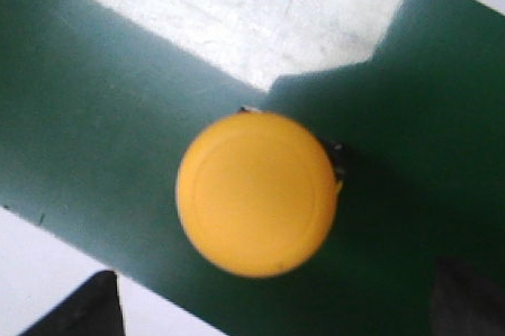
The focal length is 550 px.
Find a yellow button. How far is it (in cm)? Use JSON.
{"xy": [256, 187], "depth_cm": 11.9}
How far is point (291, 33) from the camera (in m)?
0.196
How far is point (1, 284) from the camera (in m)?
0.295
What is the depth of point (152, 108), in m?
0.203
